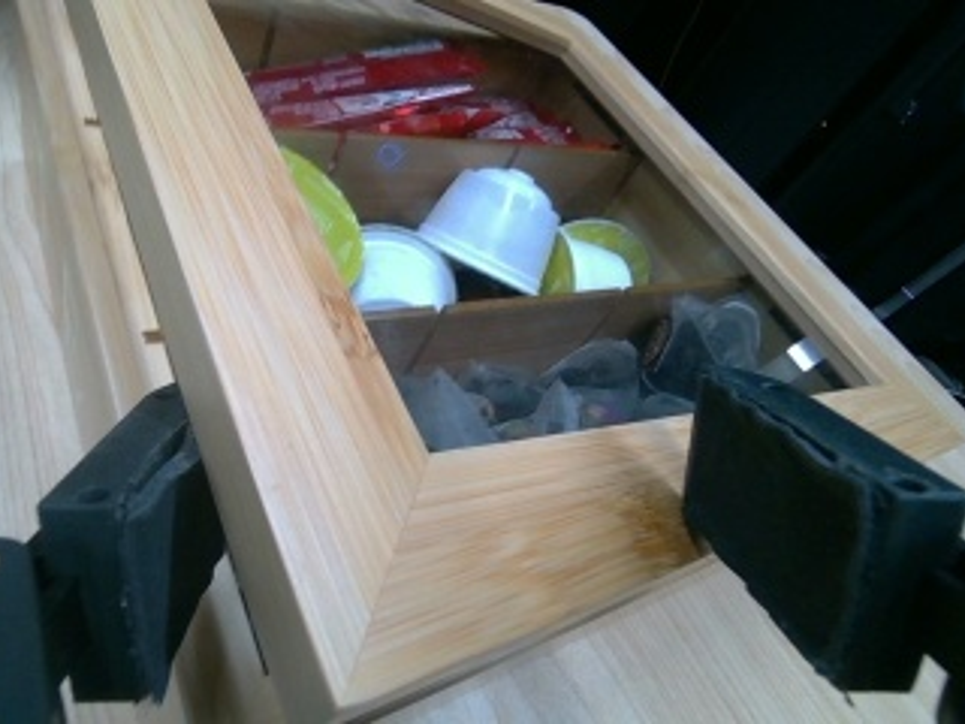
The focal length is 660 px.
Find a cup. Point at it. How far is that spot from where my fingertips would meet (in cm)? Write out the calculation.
Where the fingertips would meet: pixel (454, 400), depth ≈ 11.2 cm
Cup: pixel (490, 224), depth ≈ 20.8 cm
Ahead = object depth − fingertip depth = 20.8 − 11.2 = 9.6 cm
Right of the fingertips ≈ 1.9 cm
Down from the fingertips ≈ -5.0 cm
Total distance = √(ahead² + right² + down²) = √(9.6² + 1.9² + (-5.0)²) = 11.0 cm
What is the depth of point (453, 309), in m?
0.17
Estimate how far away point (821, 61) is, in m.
1.32
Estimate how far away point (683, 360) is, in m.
0.21
